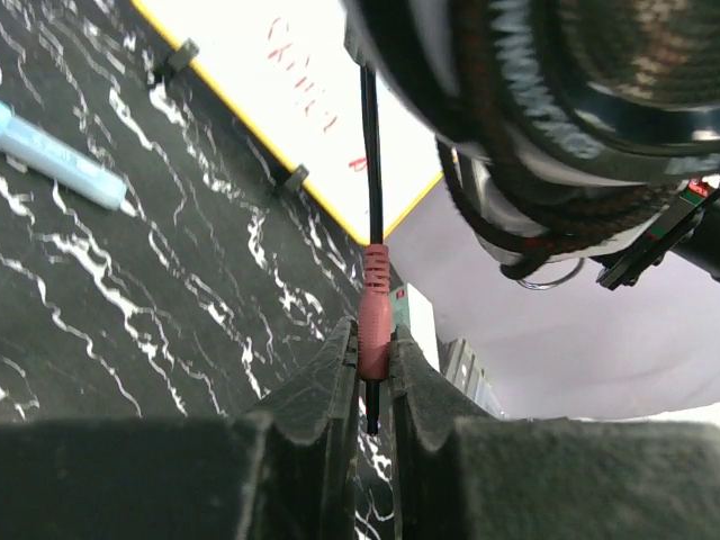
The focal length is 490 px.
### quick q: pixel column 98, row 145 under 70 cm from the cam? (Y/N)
Y

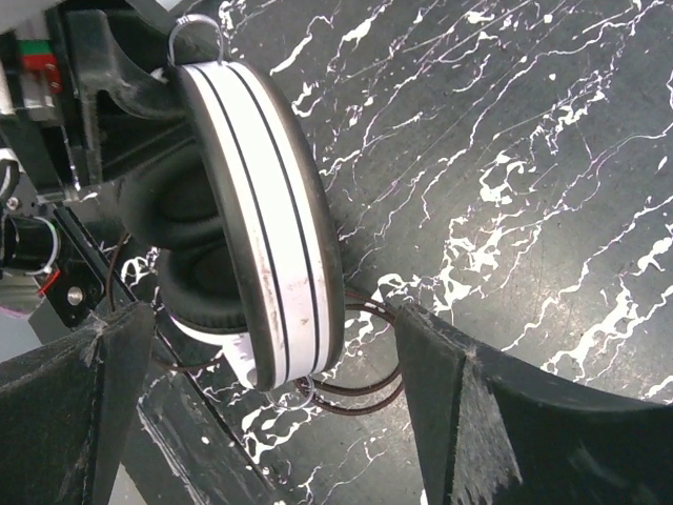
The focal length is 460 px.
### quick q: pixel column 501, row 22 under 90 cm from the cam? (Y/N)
Y

